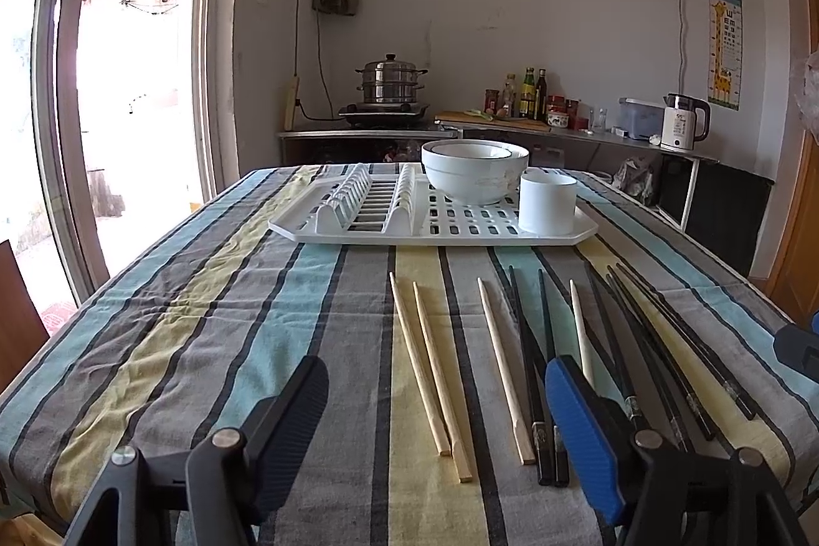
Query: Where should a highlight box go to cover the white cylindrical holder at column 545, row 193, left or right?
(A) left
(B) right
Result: B
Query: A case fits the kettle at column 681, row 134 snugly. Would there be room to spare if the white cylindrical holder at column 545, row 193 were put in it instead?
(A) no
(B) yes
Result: B
